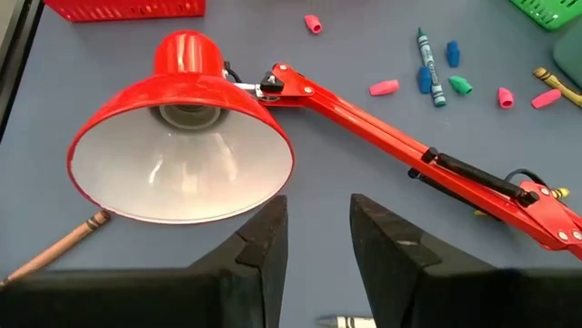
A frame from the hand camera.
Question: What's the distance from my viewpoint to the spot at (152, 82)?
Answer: The camera is 14.1 centimeters from the spot at (152, 82).

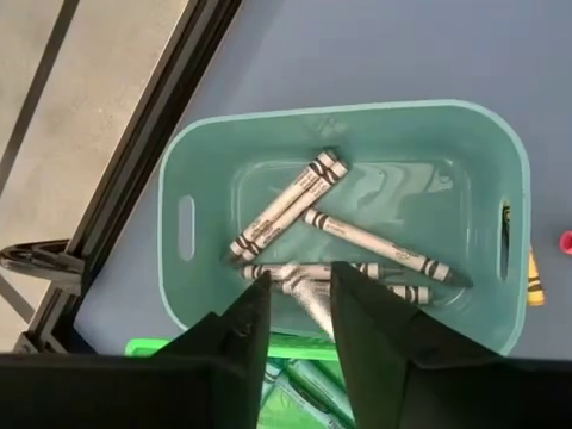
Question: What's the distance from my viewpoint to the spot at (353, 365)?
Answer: The camera is 8.8 centimeters from the spot at (353, 365).

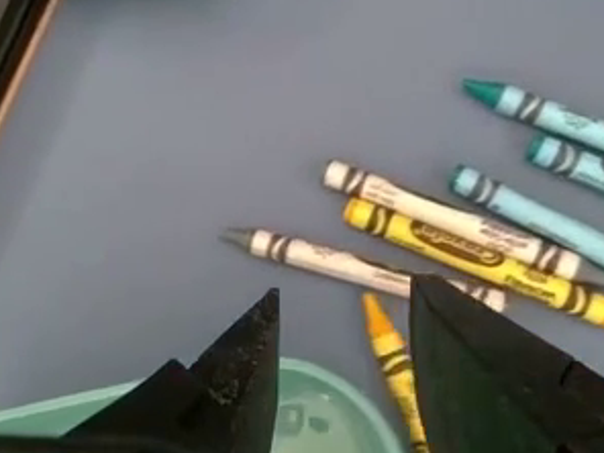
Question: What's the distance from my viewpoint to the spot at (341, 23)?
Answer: The camera is 21.8 centimeters from the spot at (341, 23).

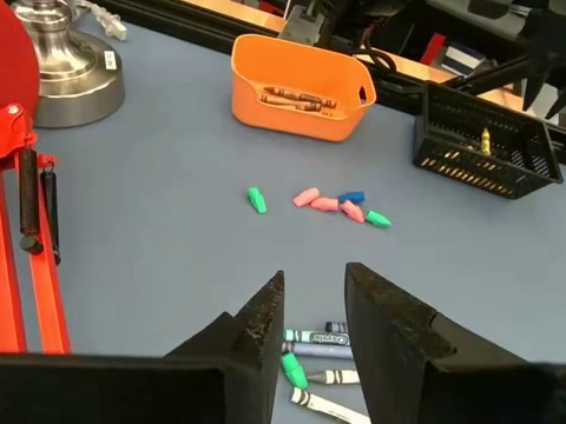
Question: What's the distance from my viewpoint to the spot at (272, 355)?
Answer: The camera is 6.9 centimeters from the spot at (272, 355).

